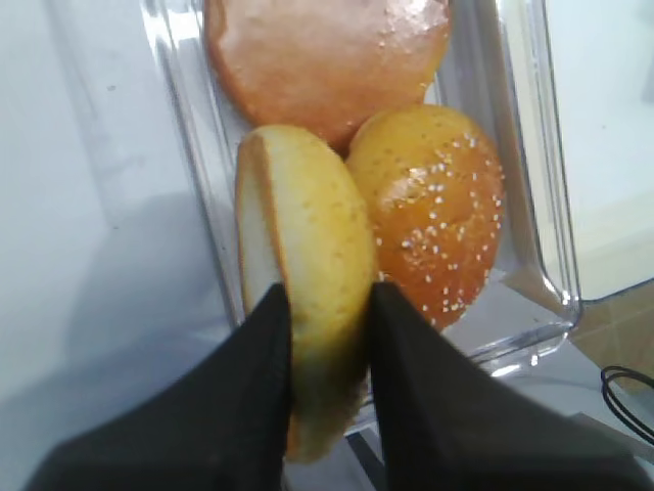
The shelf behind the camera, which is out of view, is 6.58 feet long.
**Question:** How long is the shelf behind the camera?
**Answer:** The shelf behind the camera is 6.58 feet long.

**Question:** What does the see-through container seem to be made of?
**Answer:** Clear plastic

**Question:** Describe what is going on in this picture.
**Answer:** Dark, blurry gripper fingers are at a yellowish, rounded piece that looks like part of a bun. It is at a clear container with other glossy brown bun-like pieces, one of them dotted with pale seeds. The container sits on a pale surface, and a thin black cable is visible at the lower right.

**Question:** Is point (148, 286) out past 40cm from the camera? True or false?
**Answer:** false

